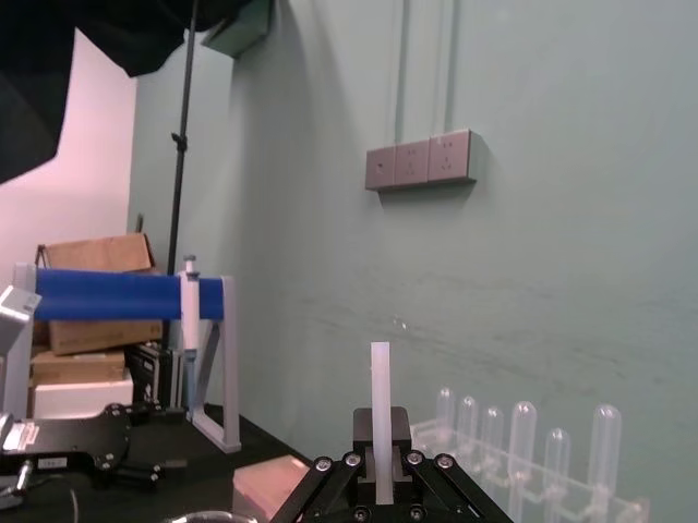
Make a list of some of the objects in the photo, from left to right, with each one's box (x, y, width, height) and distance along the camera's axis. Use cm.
1. cardboard box: [32, 351, 92, 34], 155.2 cm
2. white box: [33, 369, 100, 49], 155.5 cm
3. cardboard box: [37, 233, 126, 122], 171.0 cm
4. wall power socket: [365, 146, 32, 45], 92.8 cm
5. wall power socket: [394, 139, 36, 47], 86.6 cm
6. clear test tube rack: [411, 388, 238, 135], 27.4 cm
7. wall power socket: [428, 130, 43, 51], 79.9 cm
8. clear test tube: [436, 388, 20, 63], 33.9 cm
9. clear test tube: [457, 397, 21, 74], 31.9 cm
10. clear test tube: [481, 406, 23, 91], 29.8 cm
11. clear test tube: [507, 401, 30, 122], 27.8 cm
12. clear test tube: [543, 428, 27, 95], 26.2 cm
13. clear test tube: [588, 404, 34, 119], 25.2 cm

